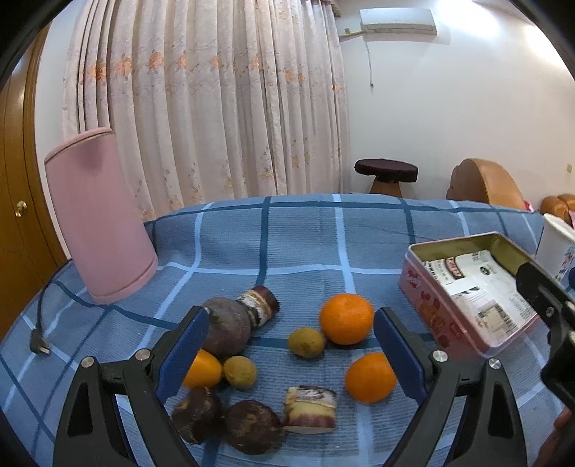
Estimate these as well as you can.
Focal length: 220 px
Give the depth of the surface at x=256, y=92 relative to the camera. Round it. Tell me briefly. Estimated at 105 cm.
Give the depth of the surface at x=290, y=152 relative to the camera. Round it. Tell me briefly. Estimated at 153 cm.
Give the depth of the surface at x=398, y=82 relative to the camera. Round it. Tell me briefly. Estimated at 164 cm.
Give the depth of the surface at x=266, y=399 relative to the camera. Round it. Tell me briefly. Estimated at 14 cm.
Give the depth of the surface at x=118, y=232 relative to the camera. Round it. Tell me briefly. Estimated at 22 cm.
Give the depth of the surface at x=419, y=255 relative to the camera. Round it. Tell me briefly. Estimated at 23 cm.
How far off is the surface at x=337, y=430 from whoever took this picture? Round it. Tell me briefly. Roughly 11 cm.
